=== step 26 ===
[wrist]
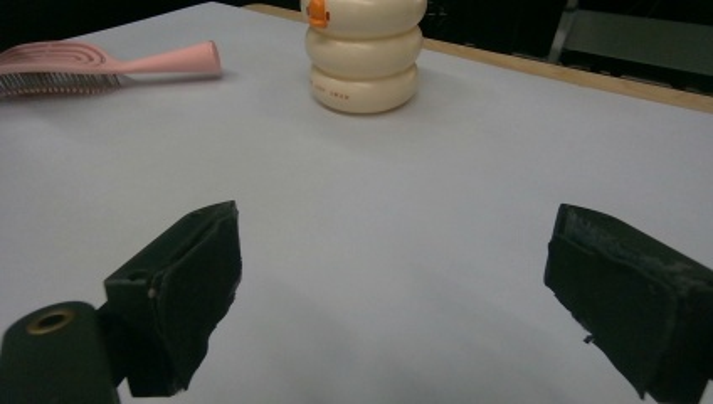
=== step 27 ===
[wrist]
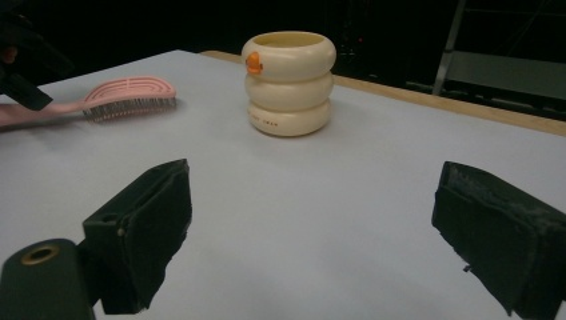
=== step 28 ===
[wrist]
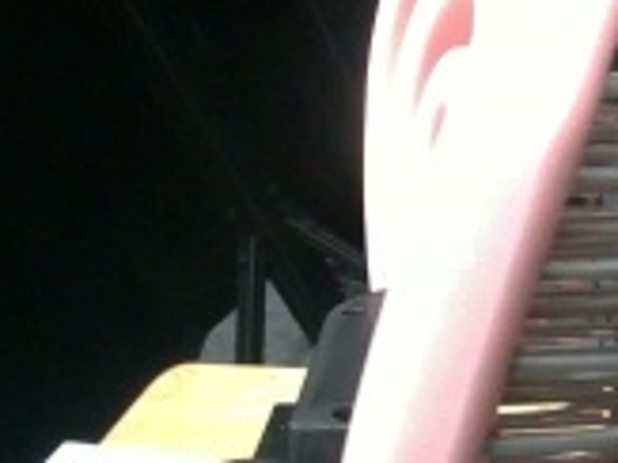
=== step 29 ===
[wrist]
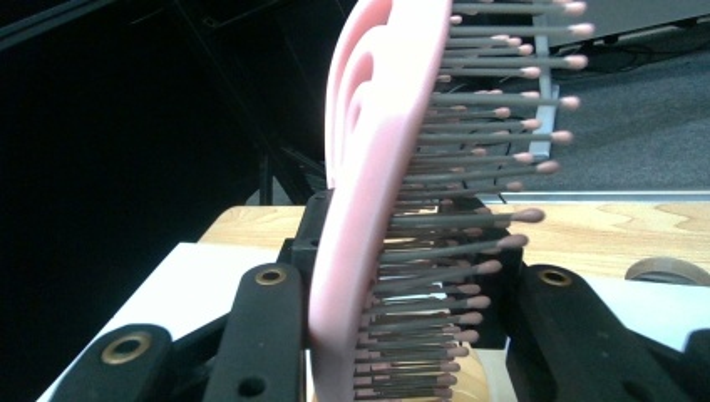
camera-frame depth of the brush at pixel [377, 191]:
5.5 centimetres
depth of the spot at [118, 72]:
104.1 centimetres
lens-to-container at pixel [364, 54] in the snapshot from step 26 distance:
28.2 centimetres
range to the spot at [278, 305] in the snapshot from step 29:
6.4 centimetres
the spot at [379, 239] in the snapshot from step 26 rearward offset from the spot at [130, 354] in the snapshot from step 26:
15.2 centimetres
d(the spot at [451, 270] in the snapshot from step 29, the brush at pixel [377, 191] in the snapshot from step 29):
2.7 centimetres
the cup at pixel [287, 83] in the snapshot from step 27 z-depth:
29.3 centimetres
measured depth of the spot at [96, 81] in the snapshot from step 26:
37.0 centimetres
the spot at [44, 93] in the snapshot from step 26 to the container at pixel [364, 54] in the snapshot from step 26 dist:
33.3 centimetres
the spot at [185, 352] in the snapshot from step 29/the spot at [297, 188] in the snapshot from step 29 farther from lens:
the spot at [297, 188] in the snapshot from step 29
